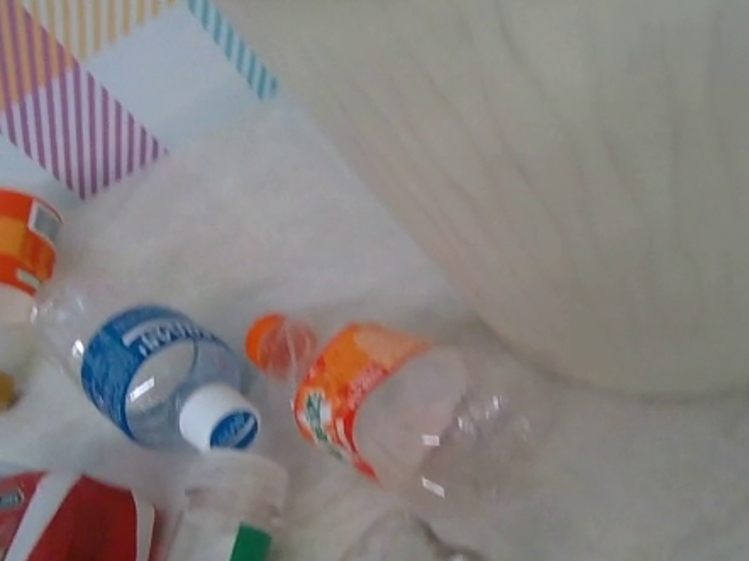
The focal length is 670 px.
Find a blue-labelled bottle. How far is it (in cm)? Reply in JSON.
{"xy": [151, 368], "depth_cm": 30.3}
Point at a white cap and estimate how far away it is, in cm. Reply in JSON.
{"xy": [219, 419], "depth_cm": 29.2}
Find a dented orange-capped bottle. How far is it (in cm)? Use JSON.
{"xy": [5, 249], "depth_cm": 43.4}
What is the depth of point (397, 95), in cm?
14.3
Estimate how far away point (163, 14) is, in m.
0.445
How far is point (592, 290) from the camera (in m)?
0.196
